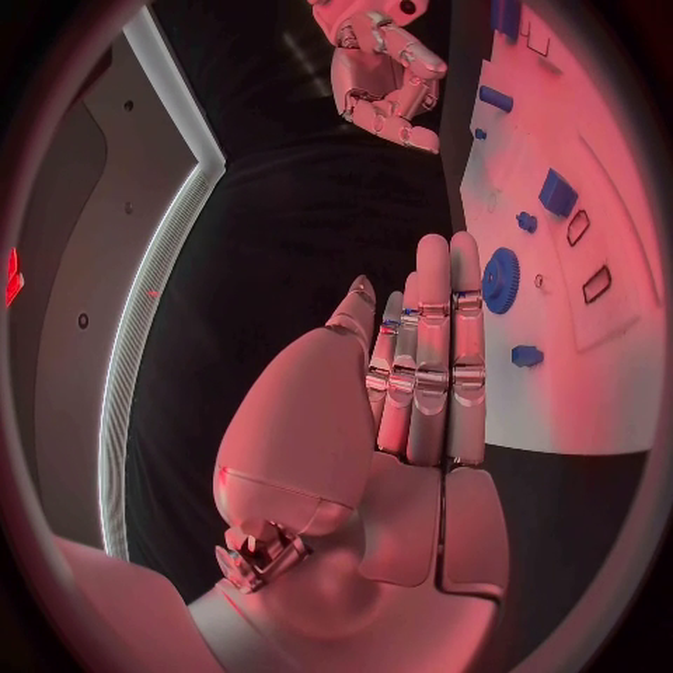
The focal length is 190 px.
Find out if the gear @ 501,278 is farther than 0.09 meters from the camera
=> yep
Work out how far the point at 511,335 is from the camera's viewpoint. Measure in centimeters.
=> roughly 15.5 centimeters
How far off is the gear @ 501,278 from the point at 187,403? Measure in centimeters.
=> roughly 109.0 centimeters
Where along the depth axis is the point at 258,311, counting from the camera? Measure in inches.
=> roughly 28.7 inches
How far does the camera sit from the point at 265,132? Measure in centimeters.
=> roughly 100.6 centimeters
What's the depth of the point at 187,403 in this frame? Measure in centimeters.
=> roughly 70.0 centimeters
